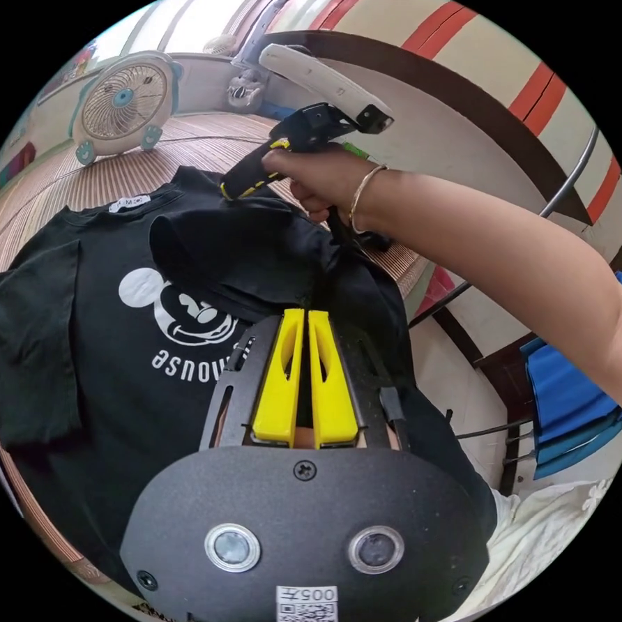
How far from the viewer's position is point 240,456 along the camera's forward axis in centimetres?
4.6

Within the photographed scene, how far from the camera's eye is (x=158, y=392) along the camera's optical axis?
12.8 centimetres

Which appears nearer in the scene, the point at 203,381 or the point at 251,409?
the point at 251,409

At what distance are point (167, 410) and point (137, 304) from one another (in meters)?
0.111

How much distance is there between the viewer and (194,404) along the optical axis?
13.7 centimetres

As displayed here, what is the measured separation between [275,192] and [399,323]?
0.325m

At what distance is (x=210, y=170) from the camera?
327 millimetres

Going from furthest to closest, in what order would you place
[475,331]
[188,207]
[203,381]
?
1. [475,331]
2. [188,207]
3. [203,381]

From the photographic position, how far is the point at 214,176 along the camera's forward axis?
283 millimetres

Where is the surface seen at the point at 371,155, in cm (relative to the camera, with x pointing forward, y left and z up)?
(110.1, -42.4, 110.8)

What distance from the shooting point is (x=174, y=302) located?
6.86 inches

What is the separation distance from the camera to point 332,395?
0.243ft

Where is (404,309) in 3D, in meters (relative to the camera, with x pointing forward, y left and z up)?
(0.299, -0.152, 0.003)

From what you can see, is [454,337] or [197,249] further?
[454,337]

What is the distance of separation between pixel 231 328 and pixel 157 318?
0.078 meters

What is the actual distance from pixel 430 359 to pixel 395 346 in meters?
1.222

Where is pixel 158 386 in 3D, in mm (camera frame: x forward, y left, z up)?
(131, 133, -64)

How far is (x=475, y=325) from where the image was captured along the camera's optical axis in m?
1.272

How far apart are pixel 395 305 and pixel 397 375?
4.78 inches

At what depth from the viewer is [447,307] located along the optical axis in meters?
1.362

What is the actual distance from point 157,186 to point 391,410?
1.468 ft

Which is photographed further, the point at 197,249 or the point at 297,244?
the point at 297,244

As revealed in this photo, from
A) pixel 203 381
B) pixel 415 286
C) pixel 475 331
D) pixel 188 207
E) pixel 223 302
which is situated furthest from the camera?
pixel 475 331
